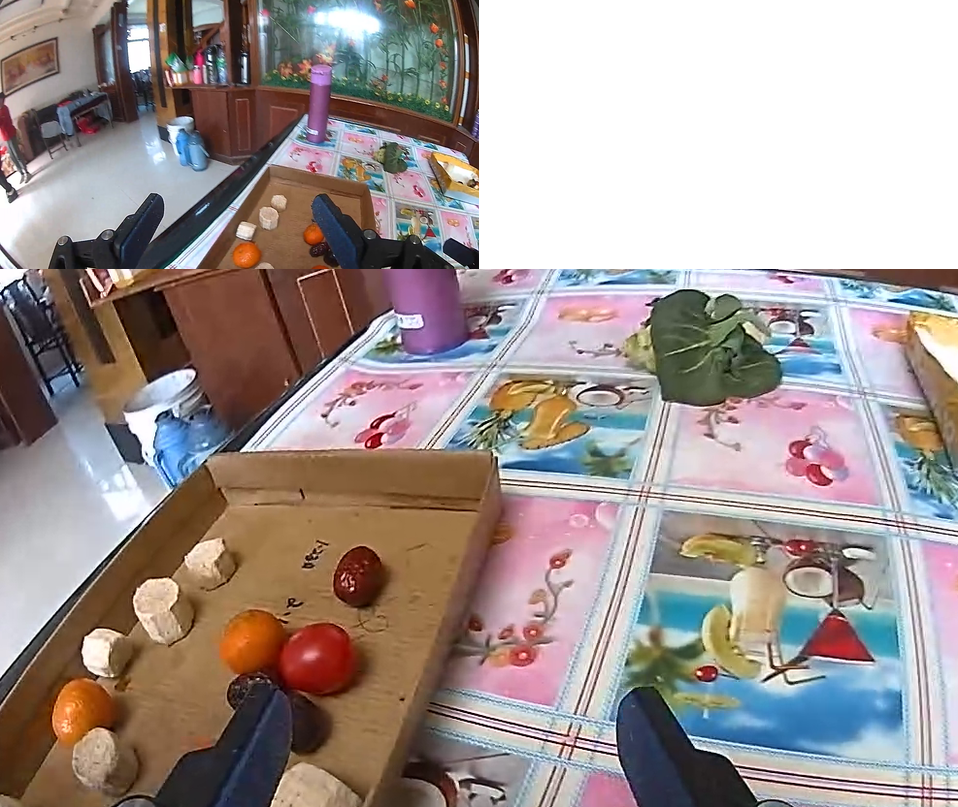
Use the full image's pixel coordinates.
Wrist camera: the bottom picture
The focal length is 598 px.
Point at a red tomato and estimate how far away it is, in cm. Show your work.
Location: (318, 659)
Edge pixels: (318, 623), (318, 696)
Size in the image = 696 - 623 = 73 px
Actual size ~ 3.1 cm
Distance from the camera = focal length * actual size / size in the image = 598 * 3.1 / 73 = 25.4 cm
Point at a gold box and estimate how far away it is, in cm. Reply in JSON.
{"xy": [947, 422], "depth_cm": 27.2}
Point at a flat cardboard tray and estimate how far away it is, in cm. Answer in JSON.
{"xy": [354, 474], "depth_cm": 34.0}
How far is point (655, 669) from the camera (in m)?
0.229
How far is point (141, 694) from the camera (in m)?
0.268
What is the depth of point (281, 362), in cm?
153.9
